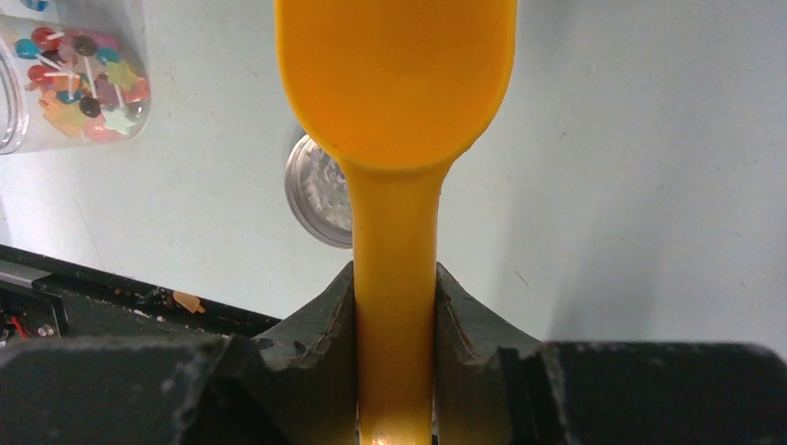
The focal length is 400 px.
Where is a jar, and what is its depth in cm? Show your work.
Position in the image: (74, 93)
Opposite edges: (75, 28), (75, 145)
Size in pixels = 145 - 28 = 117 px
True size ≈ 8.3 cm
Depth = focal length × true size / size in pixels = 400 × 8.3 / 117 = 28.4 cm
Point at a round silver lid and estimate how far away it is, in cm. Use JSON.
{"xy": [316, 184], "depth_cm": 28.7}
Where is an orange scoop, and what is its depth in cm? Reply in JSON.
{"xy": [394, 65], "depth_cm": 9.3}
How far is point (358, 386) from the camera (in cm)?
11.3
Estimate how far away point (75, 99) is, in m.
0.282
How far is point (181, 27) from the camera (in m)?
0.287
